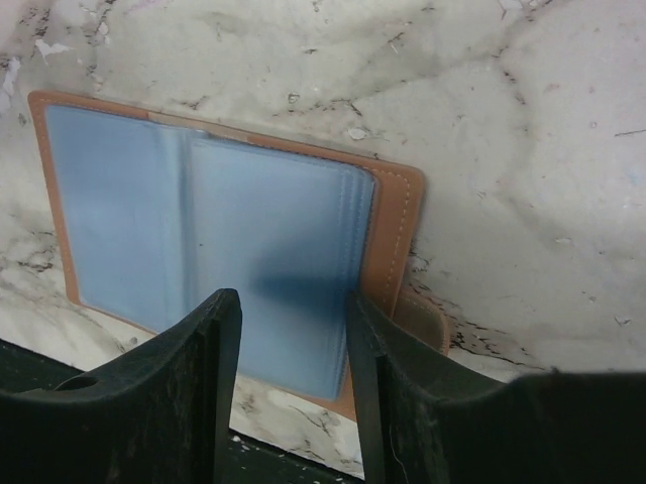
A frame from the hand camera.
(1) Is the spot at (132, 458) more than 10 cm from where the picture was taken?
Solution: No.
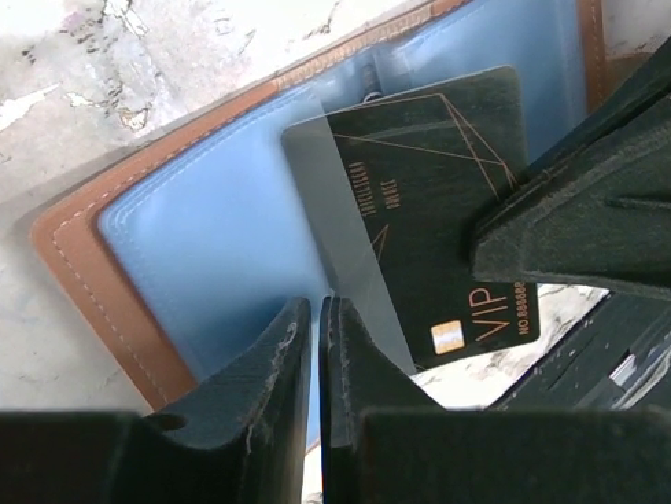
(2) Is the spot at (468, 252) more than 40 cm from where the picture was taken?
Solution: No.
